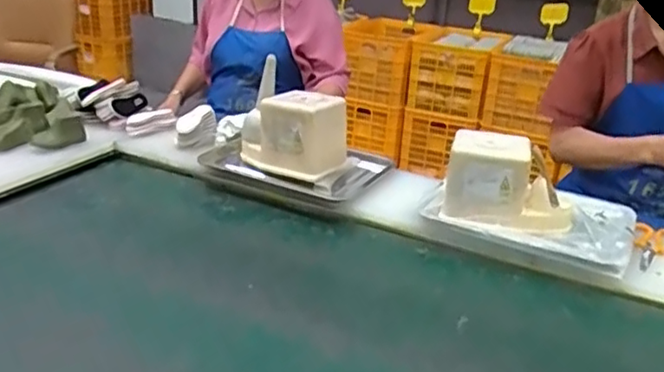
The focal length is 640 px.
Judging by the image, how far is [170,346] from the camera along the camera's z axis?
2.964ft

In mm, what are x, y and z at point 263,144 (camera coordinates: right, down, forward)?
(-151, -91, 1426)

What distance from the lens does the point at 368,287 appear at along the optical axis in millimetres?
1128

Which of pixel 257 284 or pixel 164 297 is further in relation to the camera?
pixel 257 284

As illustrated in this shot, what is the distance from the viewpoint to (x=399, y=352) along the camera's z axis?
96.6 centimetres

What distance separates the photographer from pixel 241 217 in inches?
53.29

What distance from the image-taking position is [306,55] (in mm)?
1897

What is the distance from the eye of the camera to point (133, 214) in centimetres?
124.4

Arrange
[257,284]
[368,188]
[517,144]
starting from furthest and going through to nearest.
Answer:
[368,188]
[517,144]
[257,284]

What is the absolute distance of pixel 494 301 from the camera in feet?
3.628

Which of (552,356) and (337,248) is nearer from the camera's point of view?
(552,356)

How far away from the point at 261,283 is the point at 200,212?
304 millimetres

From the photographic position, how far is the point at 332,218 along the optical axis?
4.470ft

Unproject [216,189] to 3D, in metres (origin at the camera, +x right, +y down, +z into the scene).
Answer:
(-0.264, 0.007, 1.467)

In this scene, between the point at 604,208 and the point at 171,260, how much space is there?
898 mm

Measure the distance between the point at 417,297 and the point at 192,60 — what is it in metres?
1.254

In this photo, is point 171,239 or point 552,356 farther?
point 171,239

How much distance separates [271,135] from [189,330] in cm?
57.8

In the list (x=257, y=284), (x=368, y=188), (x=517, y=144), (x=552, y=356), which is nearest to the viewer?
(x=552, y=356)

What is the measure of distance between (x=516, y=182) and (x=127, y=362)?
0.756 m

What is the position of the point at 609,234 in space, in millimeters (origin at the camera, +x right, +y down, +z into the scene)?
(530, 92, 1229)

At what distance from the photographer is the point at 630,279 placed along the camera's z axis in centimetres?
112.4

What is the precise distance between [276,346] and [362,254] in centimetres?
33.5
